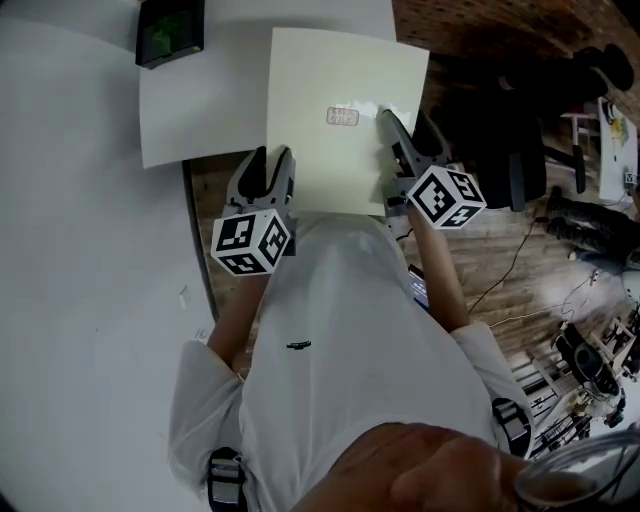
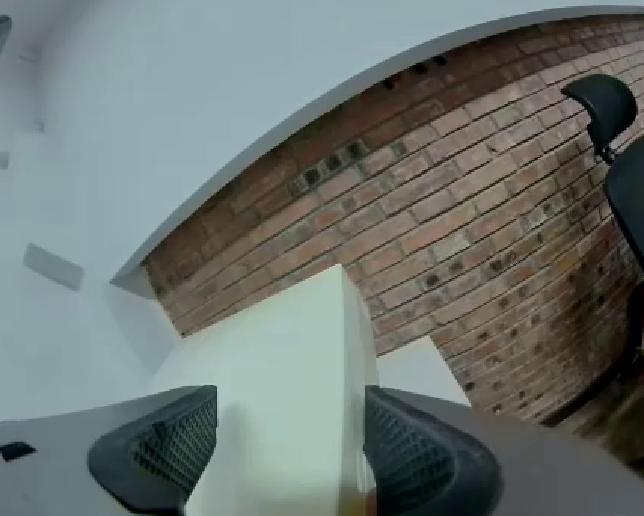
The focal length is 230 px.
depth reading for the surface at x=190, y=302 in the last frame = 30 in.
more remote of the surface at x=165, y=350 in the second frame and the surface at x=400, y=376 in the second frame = The surface at x=165, y=350 in the second frame.
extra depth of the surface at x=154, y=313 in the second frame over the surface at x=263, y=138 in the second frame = 9 in.
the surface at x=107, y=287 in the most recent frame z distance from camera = 24 in.
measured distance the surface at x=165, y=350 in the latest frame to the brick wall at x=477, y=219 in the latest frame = 46 in.
